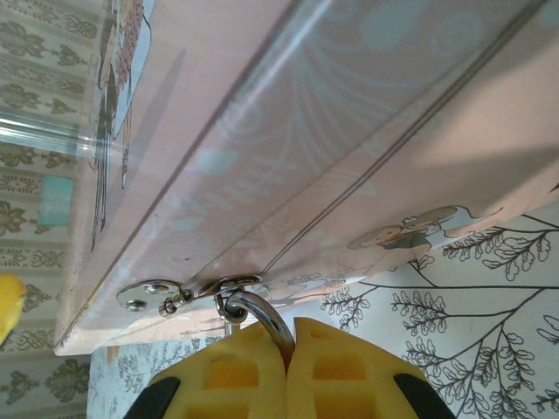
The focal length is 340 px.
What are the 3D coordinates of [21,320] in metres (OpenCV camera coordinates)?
(-0.448, 0.192, 0.579)

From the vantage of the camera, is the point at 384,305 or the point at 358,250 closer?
the point at 358,250

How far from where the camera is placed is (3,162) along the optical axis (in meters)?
0.642

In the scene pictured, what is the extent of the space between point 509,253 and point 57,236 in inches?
29.64

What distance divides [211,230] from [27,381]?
0.702 m

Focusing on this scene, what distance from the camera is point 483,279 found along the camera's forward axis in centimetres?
9.2

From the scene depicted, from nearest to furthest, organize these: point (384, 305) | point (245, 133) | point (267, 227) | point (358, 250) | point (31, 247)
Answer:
1. point (245, 133)
2. point (267, 227)
3. point (358, 250)
4. point (384, 305)
5. point (31, 247)

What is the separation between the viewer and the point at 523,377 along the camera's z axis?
81 millimetres

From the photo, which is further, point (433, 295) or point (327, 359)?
point (433, 295)

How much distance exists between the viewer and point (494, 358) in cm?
8.7

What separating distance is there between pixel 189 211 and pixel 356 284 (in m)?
0.089

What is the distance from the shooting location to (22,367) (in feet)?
1.838

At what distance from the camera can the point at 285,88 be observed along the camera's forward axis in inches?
1.48

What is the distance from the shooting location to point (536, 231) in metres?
0.083

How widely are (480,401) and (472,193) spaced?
0.192 ft

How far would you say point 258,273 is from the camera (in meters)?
0.089

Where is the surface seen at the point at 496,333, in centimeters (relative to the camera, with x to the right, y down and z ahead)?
(5.5, 3.2, 8.7)
